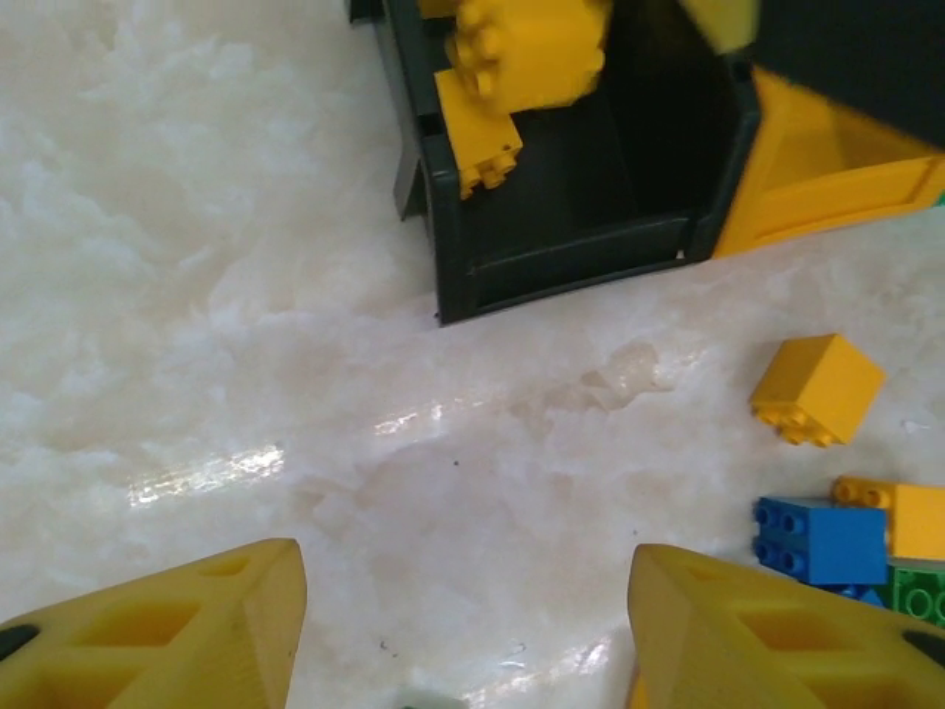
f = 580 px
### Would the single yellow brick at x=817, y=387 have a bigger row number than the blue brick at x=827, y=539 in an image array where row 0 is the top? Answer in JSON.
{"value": "no"}

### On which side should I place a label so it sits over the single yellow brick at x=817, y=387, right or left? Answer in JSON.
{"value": "right"}

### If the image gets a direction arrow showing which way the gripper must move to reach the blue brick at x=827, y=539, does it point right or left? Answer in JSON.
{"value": "right"}

